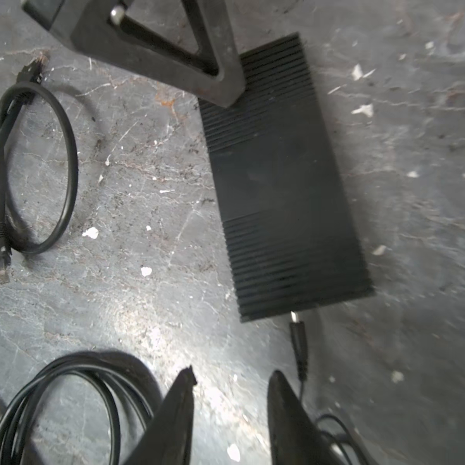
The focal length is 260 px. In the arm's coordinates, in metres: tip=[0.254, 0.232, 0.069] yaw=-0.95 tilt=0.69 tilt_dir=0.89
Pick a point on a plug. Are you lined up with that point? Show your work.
Plug: at (298, 346)
Where the gripper would land if lowered vertically: (251, 345)
Offset right in the picture ~ 0.027 m
Offset up in the picture ~ 0.002 m
Picture right, in the arm's axes = (cos(yaw), sin(yaw)) = (cos(-0.95), sin(-0.95)) = (0.582, -0.813)
Picture up, in the arm's axes = (-sin(yaw), cos(yaw)) = (0.813, 0.582)
Move = offset right * picture right + offset up * picture up = 0.027 * (0.582, -0.813) + 0.002 * (0.813, 0.582) = (0.017, -0.021) m
Target = tip + move = (0.254, 0.232) + (0.017, -0.021) = (0.271, 0.211) m
Length of the move = sqrt(0.017**2 + (-0.021)**2) = 0.027 m
Lined up (within 0.02 m)? 0.027 >= 0.02, so no
